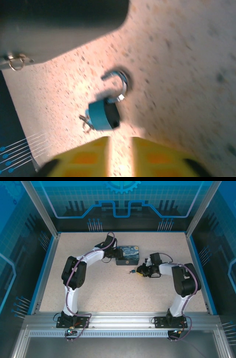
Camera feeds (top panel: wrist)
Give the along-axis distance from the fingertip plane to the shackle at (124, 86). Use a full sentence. The shackle at (124, 86) lies ahead of the gripper tips, along the gripper axis, by 1.5 cm.
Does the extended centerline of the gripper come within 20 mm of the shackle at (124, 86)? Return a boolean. false
